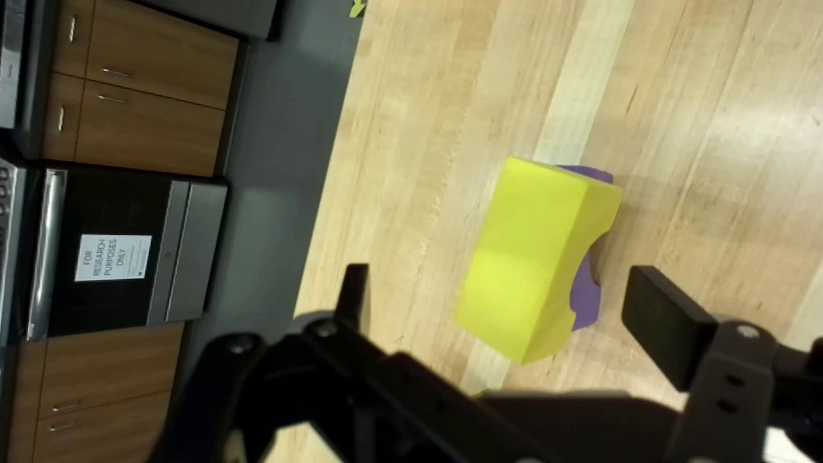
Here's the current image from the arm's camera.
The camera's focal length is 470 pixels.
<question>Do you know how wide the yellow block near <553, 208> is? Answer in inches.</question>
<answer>1.6 in.</answer>
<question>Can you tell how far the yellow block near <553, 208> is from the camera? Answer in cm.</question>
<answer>18.0 cm.</answer>
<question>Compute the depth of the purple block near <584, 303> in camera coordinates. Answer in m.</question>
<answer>0.219 m.</answer>
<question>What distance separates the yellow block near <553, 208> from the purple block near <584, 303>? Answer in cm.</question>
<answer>6.3 cm.</answer>
